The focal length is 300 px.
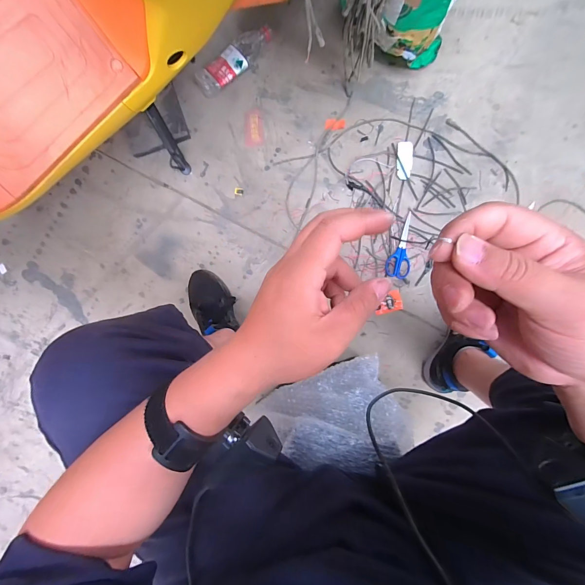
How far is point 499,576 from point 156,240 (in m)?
0.859

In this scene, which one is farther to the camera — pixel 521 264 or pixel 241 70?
pixel 241 70

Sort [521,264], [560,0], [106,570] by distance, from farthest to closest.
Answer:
[560,0]
[106,570]
[521,264]

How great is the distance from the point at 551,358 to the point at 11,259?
1110mm

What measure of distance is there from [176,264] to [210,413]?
2.113ft

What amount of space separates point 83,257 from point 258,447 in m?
0.802

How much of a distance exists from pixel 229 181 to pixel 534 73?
79.2 cm

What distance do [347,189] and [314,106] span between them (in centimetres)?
23.1

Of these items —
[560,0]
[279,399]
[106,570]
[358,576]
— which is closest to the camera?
[106,570]

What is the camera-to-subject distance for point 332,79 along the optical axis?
29.68 inches

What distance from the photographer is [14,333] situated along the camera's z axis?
795mm

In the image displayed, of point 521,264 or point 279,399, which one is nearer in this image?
point 521,264

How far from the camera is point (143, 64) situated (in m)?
0.539

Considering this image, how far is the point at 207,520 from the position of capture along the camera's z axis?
1.019ft

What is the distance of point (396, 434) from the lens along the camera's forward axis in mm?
493

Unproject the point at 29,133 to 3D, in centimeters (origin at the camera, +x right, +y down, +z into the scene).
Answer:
(-49.0, -29.7, 55.4)

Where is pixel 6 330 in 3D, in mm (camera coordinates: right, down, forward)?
(-766, 102, 794)

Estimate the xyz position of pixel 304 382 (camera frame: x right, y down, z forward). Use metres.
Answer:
(0.023, 0.172, 0.566)

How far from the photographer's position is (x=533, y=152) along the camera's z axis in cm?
73.1

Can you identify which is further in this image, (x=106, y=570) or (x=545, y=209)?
(x=545, y=209)

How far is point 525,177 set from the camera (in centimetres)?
73.3

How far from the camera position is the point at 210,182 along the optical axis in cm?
77.5

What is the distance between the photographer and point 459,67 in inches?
29.13
